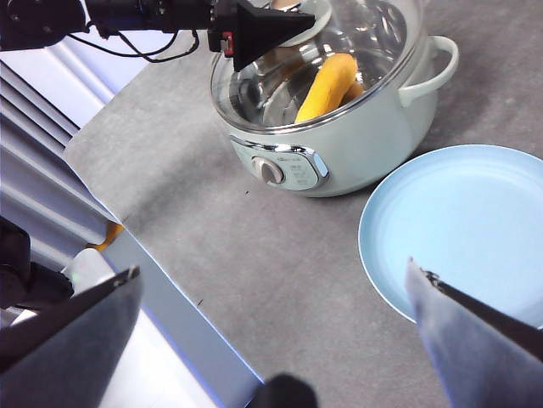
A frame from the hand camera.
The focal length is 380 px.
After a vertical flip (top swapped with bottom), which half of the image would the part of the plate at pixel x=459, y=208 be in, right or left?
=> right
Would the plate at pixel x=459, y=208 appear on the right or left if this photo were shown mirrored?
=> left
